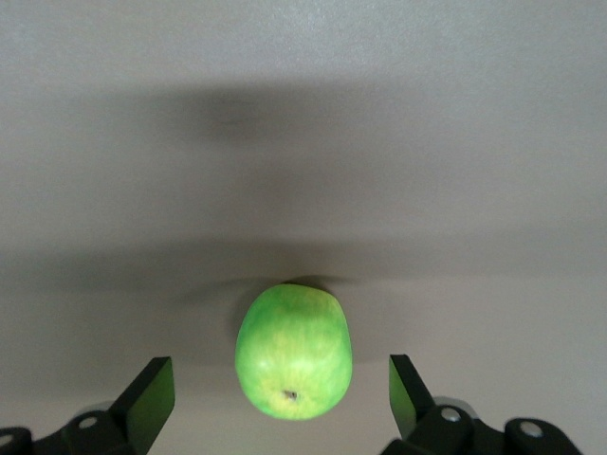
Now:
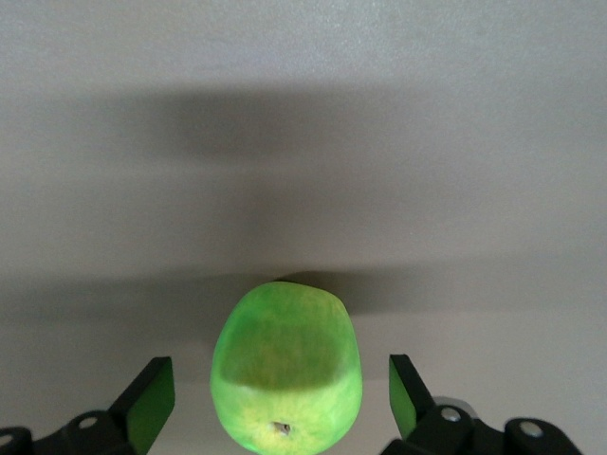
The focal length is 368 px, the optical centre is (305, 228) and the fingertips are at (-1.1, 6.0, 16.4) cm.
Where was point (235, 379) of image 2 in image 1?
[255, 358]
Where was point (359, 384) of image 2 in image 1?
[350, 363]
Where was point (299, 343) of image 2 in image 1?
[303, 331]
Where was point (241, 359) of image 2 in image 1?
[260, 343]
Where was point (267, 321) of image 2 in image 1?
[279, 315]
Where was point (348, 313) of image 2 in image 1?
[342, 306]
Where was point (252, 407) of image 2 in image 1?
[268, 378]
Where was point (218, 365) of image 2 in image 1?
[241, 347]
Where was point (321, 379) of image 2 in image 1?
[319, 358]
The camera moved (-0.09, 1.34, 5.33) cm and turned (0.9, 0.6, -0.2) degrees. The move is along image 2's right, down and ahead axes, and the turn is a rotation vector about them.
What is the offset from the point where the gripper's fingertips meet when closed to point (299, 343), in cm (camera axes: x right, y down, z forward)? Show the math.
In image 1: (303, 331)
Lens distortion: small
With the camera's turn undone = (303, 331) rotated by (-0.9, -0.6, 0.2) degrees = (299, 337)
Disparity in y = 337 - 343 = -6 px, too small to triangulate
Depth ≈ 16.5 cm
Right of the camera = (x - centre x) * depth / focal length = (299 - 305) * 16.5 / 368 = -0.3 cm
Down from the camera = (y - centre y) * depth / focal length = (343 - 228) * 16.5 / 368 = 5.2 cm
Offset = (right, down, depth) - fingertips = (-0.3, 5.2, 16.5) - (-1.1, 6.0, 16.4) = (0.8, -0.8, 0.1) cm
Is that point where the fingertips would close? yes
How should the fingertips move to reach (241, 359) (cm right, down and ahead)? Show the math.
In image 1: (260, 343)
Lens distortion: small
With the camera's turn undone = (260, 343) rotated by (-0.9, -0.6, 0.2) degrees = (255, 349)
Disparity in x = 255 - 241 = 14 px
Pixels from centre = 255 - 305 = -50 px
Depth = (focal length * move right - pixels from centre * move ahead) / disparity = (368 * (-0.09) - (-50) * 5.33) / 14 = (-33.12 - (-266.5)) / 14 = 233.38 / 14 = 16.7 cm
Right of the camera = (x - centre x) * depth / focal length = (241 - 305) * 16.7 / 368 = -2.9 cm
Down from the camera = (y - centre y) * depth / focal length = (359 - 228) * 16.7 / 368 = 5.9 cm
Offset = (right, down, depth) - fingertips = (-2.9, 5.9, 16.7) - (-1.1, 6.0, 16.4) = (-1.8, -0.1, 0.3) cm
Is that point where the fingertips would close? yes
